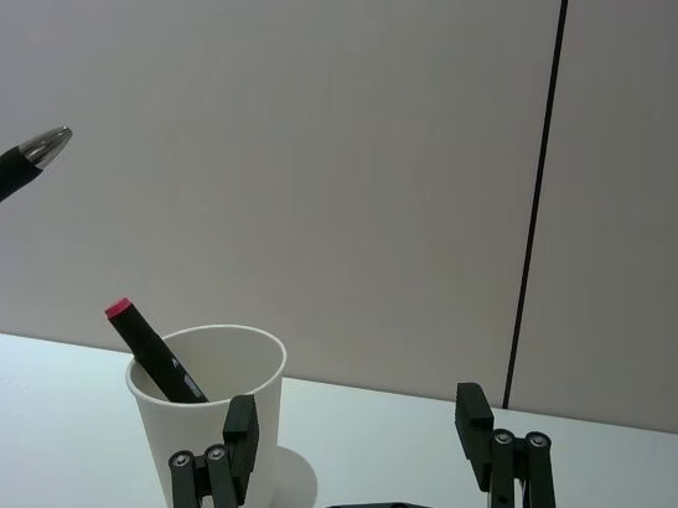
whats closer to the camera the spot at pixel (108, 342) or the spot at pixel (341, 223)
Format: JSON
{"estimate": "spot at pixel (341, 223)"}
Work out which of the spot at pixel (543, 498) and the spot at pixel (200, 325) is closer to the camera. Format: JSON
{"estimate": "spot at pixel (543, 498)"}
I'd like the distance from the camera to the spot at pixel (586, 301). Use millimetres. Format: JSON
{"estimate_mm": 371}
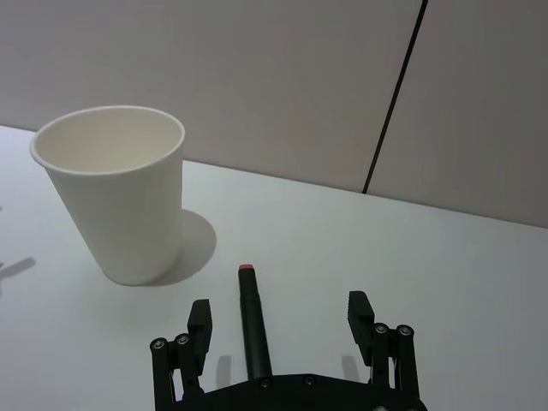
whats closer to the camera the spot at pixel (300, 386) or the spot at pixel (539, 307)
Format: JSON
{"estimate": "spot at pixel (300, 386)"}
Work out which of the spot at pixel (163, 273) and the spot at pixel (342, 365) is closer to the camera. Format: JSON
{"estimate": "spot at pixel (342, 365)"}
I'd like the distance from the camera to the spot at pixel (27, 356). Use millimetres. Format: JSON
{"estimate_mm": 229}
